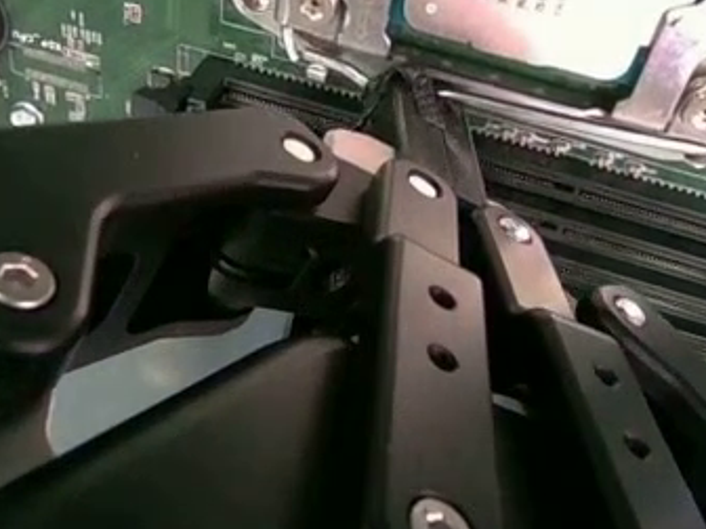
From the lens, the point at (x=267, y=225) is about 11 centimeters away.
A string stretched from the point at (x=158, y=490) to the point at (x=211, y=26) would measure 11 centimeters.
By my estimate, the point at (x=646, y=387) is 11 centimeters from the camera.
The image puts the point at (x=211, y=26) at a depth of 16 centimeters.
